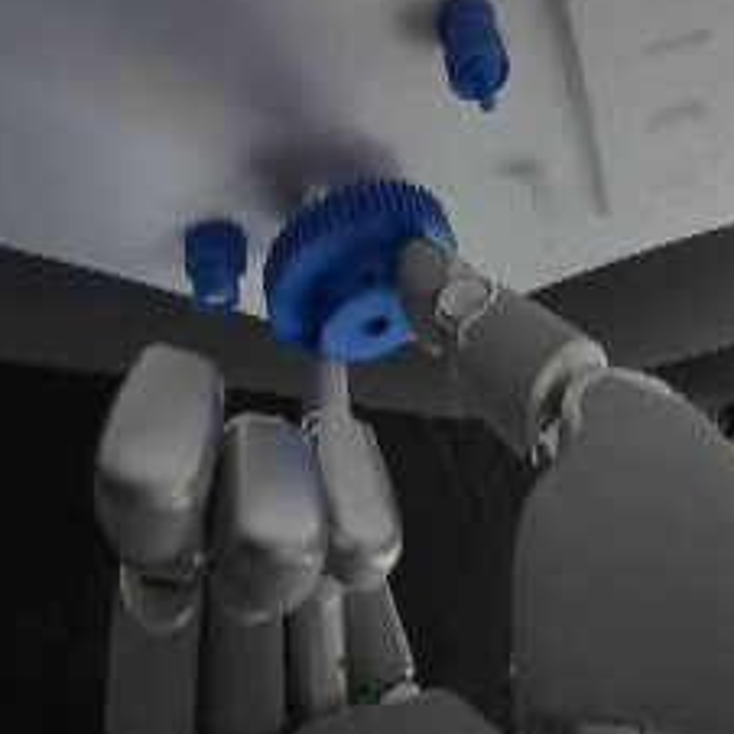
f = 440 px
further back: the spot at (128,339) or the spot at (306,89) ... The spot at (128,339)
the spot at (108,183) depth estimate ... 5 inches
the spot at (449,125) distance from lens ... 5 inches
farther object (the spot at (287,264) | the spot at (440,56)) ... The spot at (287,264)
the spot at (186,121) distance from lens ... 4 inches
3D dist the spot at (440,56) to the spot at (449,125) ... 1 inch
